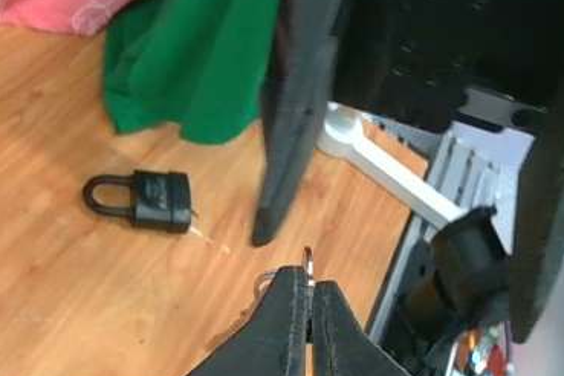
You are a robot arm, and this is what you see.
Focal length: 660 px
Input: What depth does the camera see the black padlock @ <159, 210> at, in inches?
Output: About 21.9 in from the camera.
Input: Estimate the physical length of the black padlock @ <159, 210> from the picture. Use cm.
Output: That's around 8.6 cm.
